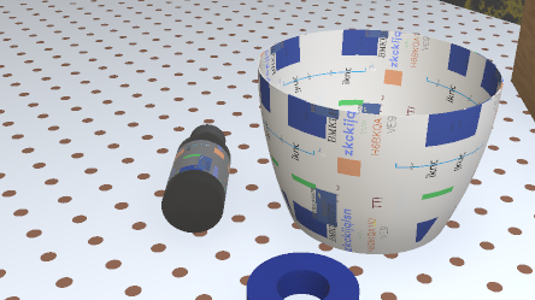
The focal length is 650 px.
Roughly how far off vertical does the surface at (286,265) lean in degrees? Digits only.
89
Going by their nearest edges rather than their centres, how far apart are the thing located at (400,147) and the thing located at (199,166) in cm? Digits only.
4
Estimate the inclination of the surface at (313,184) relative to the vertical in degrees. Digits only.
12
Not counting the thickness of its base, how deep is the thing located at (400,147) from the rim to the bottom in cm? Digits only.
11
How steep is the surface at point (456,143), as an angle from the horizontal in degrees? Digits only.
84
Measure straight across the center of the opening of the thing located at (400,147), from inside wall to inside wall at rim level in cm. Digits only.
17
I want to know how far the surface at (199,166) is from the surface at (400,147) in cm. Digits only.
15
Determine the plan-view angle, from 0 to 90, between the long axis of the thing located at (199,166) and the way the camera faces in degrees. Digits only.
1
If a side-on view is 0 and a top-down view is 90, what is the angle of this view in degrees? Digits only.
28
